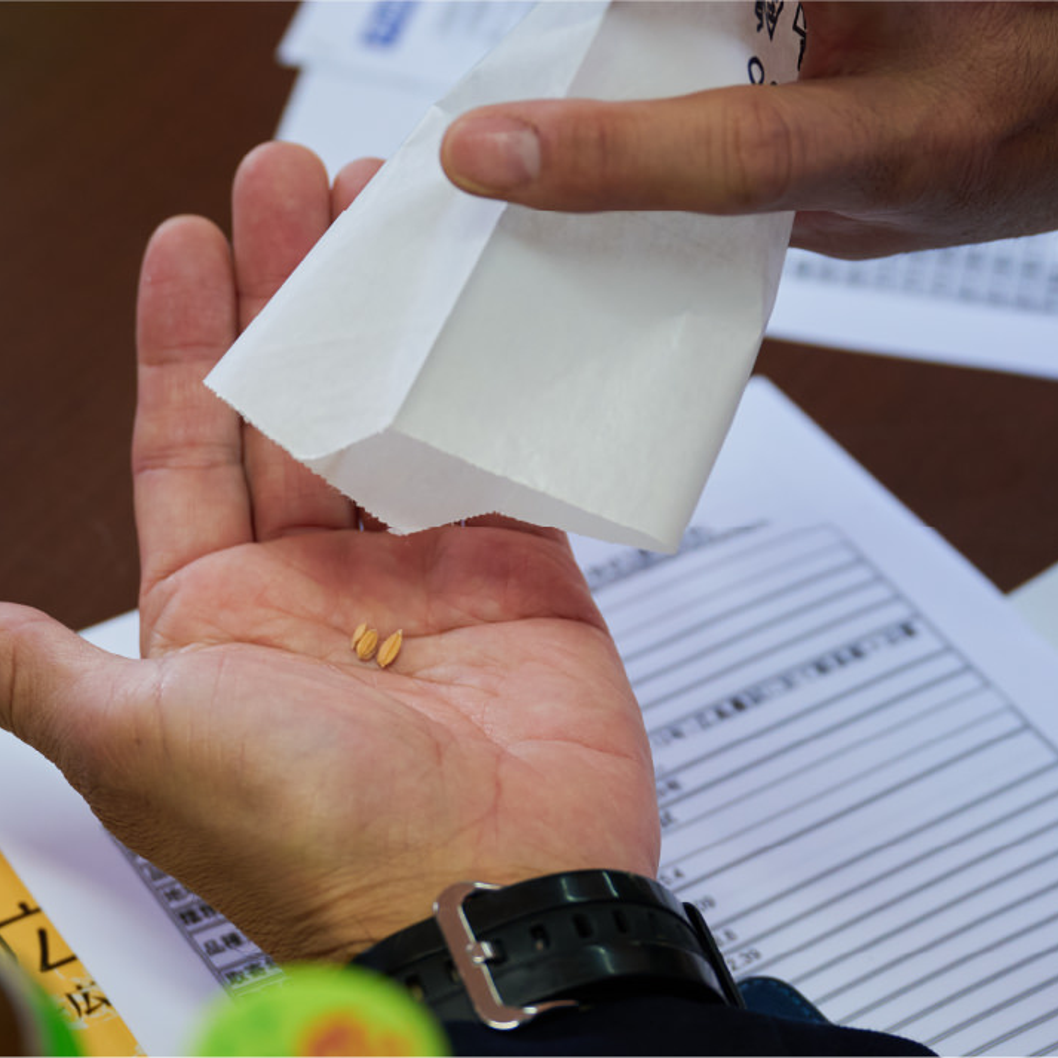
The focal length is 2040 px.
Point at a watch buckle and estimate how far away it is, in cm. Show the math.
Location: (480, 960)
Edges: (442, 891), (517, 1027)
Size in the image = √((517 - 442)² + (1027 - 891)²) = 155 px
Actual size ≈ 2.8 cm
Distance from the camera = focal length × actual size / size in the image = 2040 × 2.8 / 155 = 36.9 cm
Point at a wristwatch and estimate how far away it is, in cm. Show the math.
Location: (552, 948)
Edges: (356, 956), (713, 943)
Size in the image = √((713 - 356)² + (956 - 943)²) = 357 px
Actual size ≈ 6.4 cm
Distance from the camera = focal length × actual size / size in the image = 2040 × 6.4 / 357 = 36.6 cm
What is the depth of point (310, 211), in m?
0.49
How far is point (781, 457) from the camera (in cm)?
53.9
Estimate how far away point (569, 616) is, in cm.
45.7
